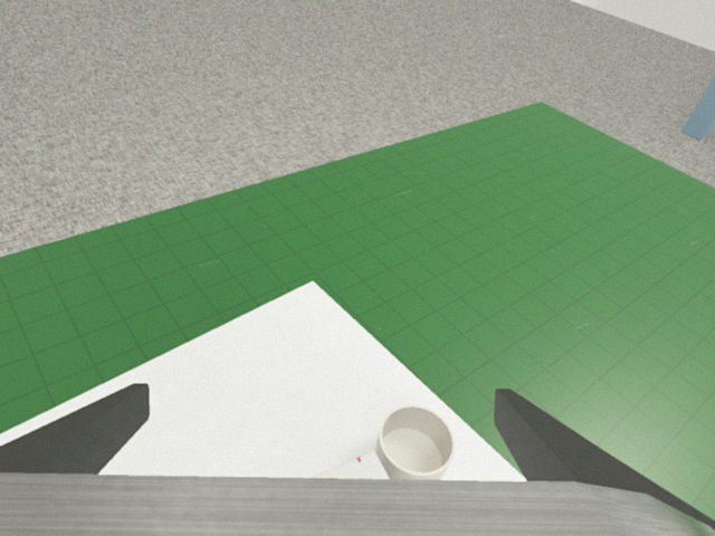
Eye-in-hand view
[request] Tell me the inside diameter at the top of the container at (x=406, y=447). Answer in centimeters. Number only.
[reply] 3.2
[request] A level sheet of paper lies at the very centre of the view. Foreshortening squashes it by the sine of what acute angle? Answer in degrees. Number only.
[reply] 41
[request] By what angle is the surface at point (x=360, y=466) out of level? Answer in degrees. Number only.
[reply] 0
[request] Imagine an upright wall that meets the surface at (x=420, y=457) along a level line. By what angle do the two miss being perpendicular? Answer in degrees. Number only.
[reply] 0
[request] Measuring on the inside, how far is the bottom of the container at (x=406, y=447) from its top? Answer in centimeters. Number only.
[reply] 1.8
